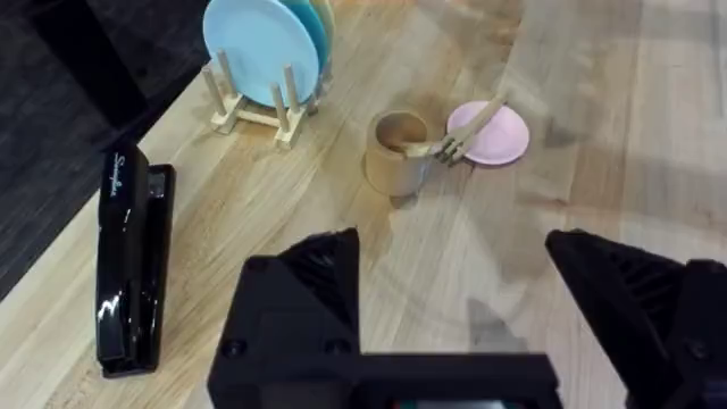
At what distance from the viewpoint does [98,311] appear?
0.281 meters

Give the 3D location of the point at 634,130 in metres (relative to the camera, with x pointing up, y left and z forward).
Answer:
(0.080, -0.280, 0.422)

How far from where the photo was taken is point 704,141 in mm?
415

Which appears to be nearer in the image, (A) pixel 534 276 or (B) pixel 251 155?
(A) pixel 534 276

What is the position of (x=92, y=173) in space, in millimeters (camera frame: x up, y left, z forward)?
(115, 869, 1342)

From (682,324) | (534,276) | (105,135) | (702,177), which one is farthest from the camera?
(105,135)

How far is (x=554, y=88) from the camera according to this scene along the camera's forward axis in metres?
0.452

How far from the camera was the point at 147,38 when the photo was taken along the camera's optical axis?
5.235 feet

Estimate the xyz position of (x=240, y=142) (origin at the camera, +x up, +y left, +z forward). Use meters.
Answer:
(0.066, 0.120, 0.412)

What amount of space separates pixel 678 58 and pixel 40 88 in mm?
1892

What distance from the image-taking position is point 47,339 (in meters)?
0.316

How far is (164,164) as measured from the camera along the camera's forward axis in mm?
381

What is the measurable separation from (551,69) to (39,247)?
1.410 meters

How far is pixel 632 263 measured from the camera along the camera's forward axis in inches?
5.39

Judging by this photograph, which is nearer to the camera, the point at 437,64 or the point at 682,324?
the point at 682,324

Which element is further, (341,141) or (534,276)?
(341,141)

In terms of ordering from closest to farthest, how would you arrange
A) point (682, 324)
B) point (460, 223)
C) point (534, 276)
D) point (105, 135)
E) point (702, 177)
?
1. point (682, 324)
2. point (534, 276)
3. point (460, 223)
4. point (702, 177)
5. point (105, 135)

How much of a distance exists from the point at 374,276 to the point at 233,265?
118mm

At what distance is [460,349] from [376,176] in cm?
15.8

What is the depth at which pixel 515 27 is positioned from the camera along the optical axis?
50.3cm

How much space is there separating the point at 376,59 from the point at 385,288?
27.2 centimetres

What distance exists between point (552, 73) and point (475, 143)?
0.147 meters

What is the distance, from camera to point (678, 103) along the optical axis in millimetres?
441
